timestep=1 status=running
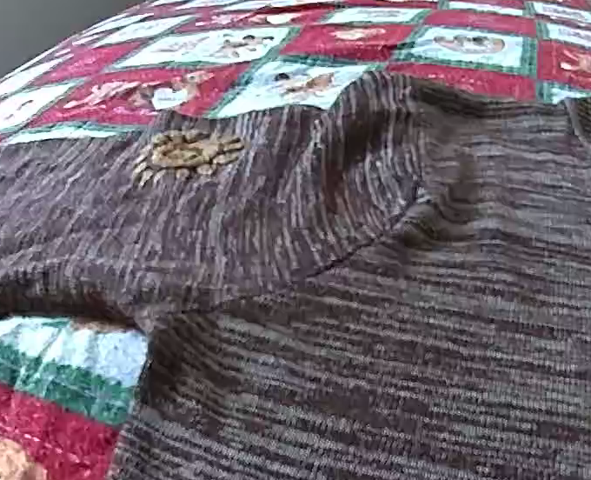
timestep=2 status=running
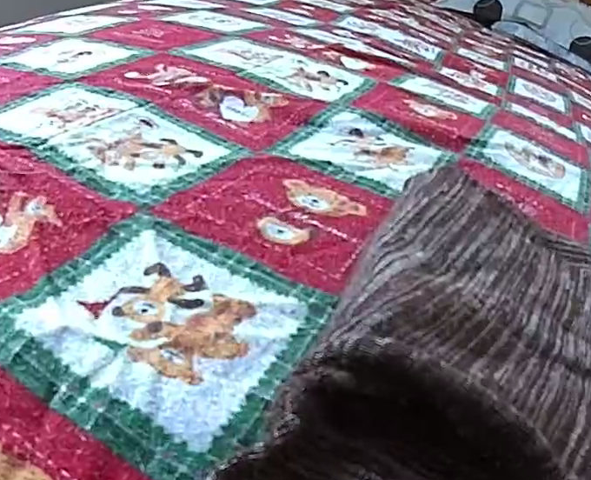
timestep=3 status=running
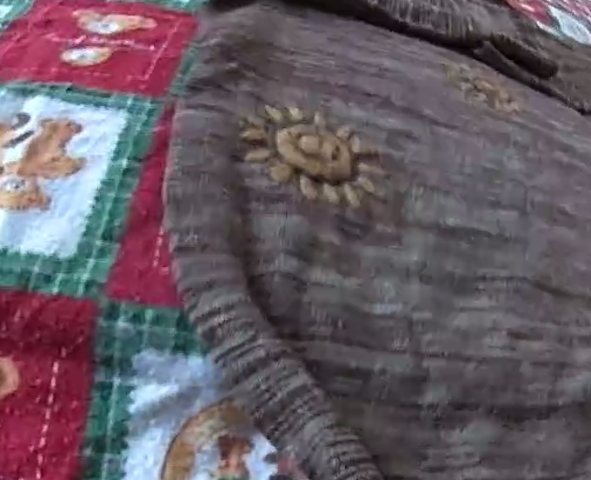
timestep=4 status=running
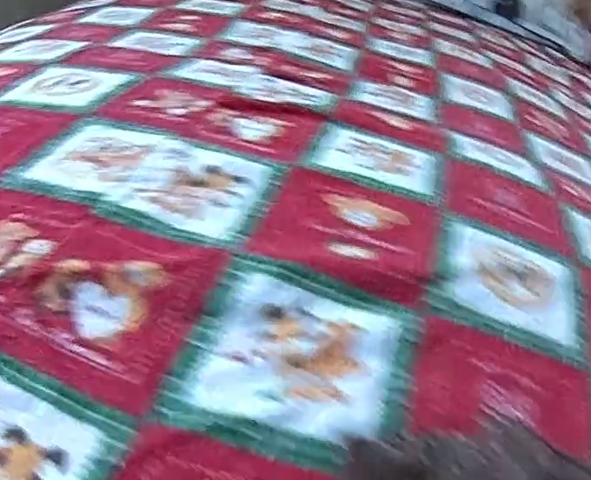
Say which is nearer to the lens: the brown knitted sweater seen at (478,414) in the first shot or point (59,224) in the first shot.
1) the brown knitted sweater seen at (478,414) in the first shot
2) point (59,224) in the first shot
1)
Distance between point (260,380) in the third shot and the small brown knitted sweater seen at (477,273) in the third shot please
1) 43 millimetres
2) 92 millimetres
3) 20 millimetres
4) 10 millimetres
2)
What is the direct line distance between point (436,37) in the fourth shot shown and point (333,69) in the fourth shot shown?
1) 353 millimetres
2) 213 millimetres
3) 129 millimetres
1)
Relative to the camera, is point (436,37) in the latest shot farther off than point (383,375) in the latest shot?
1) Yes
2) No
1)
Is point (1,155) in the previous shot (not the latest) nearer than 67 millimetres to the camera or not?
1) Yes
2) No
2)
